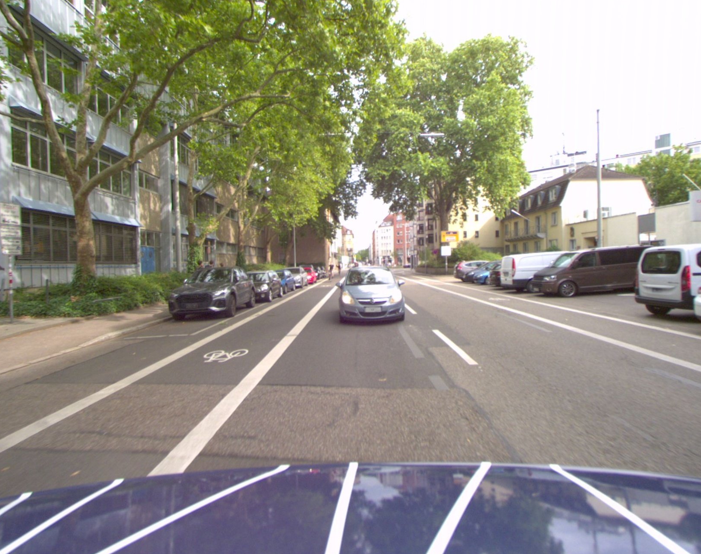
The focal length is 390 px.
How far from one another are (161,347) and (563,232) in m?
46.3

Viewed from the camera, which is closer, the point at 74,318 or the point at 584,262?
the point at 74,318

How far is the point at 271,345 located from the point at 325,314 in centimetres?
457

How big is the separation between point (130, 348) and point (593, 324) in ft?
37.0

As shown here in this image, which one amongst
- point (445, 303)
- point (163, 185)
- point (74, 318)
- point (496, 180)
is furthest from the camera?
point (496, 180)

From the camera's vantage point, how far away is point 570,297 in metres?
15.7

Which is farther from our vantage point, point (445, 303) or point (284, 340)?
point (445, 303)

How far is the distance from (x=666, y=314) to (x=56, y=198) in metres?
22.4

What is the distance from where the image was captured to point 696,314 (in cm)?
775

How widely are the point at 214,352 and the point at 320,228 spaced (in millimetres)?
43648

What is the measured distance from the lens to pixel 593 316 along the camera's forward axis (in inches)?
450

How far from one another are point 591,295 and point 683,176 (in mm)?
41293

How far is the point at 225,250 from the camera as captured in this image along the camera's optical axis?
40.7m

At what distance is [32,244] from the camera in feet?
51.6

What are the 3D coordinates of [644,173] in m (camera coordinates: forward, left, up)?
(51.38, -39.11, 13.86)

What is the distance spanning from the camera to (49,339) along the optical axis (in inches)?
377

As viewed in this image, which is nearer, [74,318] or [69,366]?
[69,366]

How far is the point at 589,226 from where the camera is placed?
40157 mm

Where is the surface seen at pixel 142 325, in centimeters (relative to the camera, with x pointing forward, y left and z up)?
(1175, 618, -142)

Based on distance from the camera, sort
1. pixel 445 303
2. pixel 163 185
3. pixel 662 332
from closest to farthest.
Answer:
pixel 662 332, pixel 445 303, pixel 163 185

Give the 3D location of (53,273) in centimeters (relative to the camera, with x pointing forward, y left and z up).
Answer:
(1678, 1259, 15)

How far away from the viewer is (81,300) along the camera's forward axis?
13245 millimetres

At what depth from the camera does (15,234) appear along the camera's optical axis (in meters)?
10.6
